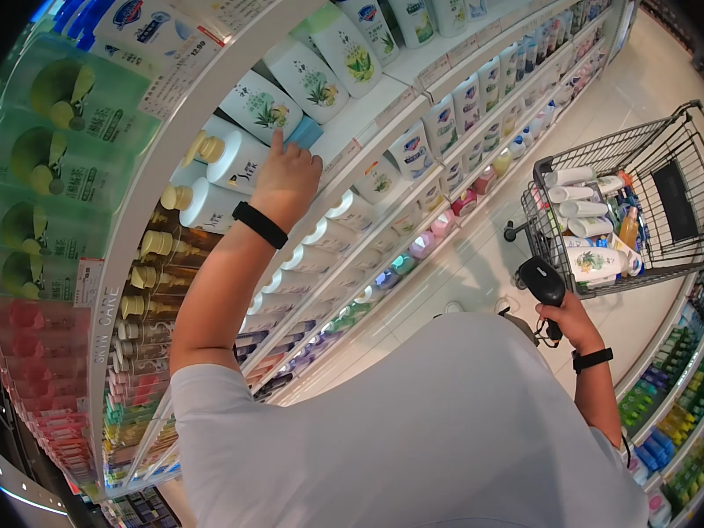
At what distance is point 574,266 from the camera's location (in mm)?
493

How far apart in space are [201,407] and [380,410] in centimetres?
17.4

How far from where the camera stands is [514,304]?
1139 mm

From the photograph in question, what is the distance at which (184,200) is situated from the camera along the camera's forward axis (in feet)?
1.03

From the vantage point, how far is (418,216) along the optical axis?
921 millimetres

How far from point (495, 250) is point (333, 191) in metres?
1.04

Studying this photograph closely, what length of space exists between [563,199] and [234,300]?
762 millimetres

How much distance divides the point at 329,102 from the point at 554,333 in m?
0.60

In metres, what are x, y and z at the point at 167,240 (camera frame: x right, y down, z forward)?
(-0.277, -0.038, 0.336)

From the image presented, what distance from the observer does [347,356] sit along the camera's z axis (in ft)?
6.53

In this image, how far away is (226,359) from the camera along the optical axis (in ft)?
0.90

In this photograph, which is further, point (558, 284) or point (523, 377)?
point (558, 284)

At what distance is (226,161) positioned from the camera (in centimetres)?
31.5

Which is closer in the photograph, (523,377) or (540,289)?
(523,377)

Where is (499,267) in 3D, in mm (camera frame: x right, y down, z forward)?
(715, 11, 1180)

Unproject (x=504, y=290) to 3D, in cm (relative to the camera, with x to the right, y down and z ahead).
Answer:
(75.1, 12.2, 118.1)

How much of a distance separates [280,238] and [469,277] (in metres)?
1.14

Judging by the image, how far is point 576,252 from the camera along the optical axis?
511 millimetres

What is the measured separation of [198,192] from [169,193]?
5.2 cm

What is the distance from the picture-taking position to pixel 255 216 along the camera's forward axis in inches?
12.03
